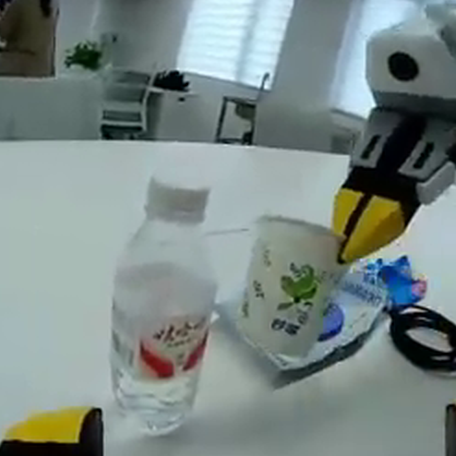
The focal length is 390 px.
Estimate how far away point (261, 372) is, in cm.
33.1
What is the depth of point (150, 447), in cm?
22.8
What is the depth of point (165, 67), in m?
4.456
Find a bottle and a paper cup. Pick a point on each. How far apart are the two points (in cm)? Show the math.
Bottle: pixel (163, 298), depth ~ 19.6 cm
Paper cup: pixel (294, 272), depth ~ 23.2 cm
Offset in the image plane ~ 7.1 cm
Depth offset = 23.2 - 19.6 = 3.6 cm
Total distance = sqrt(offset in the image plane**2 + depth offset**2) = sqrt(7.1**2 + 3.6**2) = 8.0 cm
